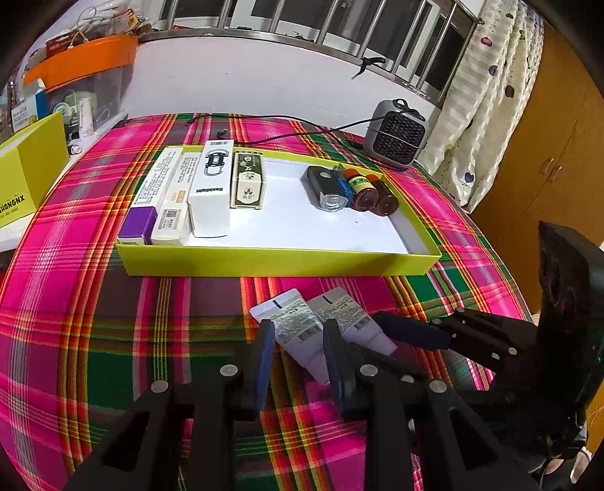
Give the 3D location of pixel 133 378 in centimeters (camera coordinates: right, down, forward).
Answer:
(-10.0, 6.9, 10.1)

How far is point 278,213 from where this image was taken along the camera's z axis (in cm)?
22.1

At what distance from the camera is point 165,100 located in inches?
16.91

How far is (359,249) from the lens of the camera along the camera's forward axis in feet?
0.722

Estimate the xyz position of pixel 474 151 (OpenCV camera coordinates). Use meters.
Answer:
(0.671, -0.435, 0.615)

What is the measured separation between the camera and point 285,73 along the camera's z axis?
1.583ft

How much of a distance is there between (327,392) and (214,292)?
4.00 inches

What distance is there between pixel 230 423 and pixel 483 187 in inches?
39.90

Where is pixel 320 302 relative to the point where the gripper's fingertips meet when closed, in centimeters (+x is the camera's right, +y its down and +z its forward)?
(1.6, -0.7, 3.8)

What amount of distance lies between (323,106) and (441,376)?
0.729 metres

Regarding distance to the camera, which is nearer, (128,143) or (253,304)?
(253,304)

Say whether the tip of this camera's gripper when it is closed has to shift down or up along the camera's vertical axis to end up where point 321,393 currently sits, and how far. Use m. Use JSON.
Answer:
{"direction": "down", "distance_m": 0.046}

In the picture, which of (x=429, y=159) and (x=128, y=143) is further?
(x=429, y=159)

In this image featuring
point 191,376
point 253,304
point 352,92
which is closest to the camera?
point 191,376

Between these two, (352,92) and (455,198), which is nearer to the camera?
(352,92)

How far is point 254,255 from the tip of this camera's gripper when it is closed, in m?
0.054

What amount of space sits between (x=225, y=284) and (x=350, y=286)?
0.101 metres

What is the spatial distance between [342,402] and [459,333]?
0.106 m

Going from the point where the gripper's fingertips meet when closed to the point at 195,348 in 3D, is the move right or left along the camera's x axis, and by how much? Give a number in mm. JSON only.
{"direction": "left", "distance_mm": 64}

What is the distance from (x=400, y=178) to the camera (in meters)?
0.402

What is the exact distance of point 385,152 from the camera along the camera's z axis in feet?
1.317

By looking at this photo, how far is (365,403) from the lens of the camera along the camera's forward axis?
67 millimetres

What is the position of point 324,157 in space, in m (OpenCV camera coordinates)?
(0.041, -0.176, 0.348)

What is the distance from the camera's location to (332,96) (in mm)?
569

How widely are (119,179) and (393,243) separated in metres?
0.334

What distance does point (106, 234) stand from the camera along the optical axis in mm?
154

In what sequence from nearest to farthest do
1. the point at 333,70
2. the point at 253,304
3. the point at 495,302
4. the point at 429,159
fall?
1. the point at 253,304
2. the point at 495,302
3. the point at 333,70
4. the point at 429,159
